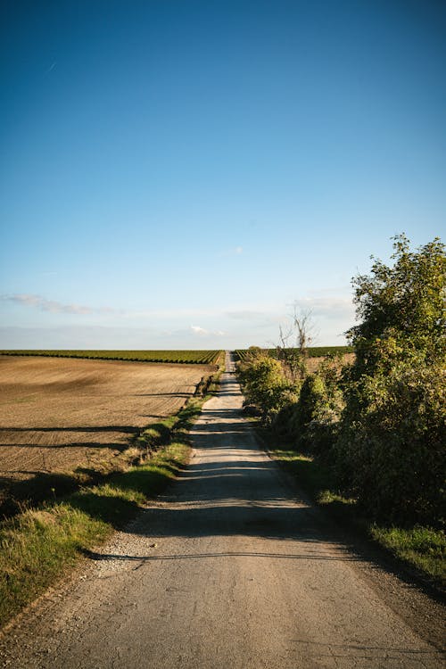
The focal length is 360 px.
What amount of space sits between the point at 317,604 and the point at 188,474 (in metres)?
10.6

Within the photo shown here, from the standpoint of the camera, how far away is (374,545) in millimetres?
8125

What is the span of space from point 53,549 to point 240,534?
4.23 metres

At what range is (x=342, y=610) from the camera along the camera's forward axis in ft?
18.3

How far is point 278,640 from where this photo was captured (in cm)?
488

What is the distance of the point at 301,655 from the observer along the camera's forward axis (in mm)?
4590

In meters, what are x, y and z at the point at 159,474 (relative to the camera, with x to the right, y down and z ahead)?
(-2.56, 5.64, 14.52)

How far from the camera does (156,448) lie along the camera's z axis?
20.8 metres

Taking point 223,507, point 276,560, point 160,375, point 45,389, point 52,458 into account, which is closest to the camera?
point 276,560

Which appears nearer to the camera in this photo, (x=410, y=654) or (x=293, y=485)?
(x=410, y=654)

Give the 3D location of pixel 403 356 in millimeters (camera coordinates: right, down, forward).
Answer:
(6463, 782, 12953)

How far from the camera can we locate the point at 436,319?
13.6 m

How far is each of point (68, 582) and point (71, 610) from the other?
3.26 feet

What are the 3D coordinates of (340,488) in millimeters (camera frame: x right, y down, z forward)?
(4030, 5287, 12438)

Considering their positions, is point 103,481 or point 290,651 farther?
point 103,481

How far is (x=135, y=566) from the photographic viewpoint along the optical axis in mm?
7273

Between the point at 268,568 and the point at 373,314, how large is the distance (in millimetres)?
10710

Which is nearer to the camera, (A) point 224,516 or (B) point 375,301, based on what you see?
(A) point 224,516

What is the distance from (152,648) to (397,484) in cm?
674

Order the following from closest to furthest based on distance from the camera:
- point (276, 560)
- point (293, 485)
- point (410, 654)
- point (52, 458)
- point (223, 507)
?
point (410, 654) < point (276, 560) < point (223, 507) < point (293, 485) < point (52, 458)

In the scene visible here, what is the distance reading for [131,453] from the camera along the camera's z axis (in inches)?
762

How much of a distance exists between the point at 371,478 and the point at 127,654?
772cm

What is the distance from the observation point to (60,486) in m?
14.7
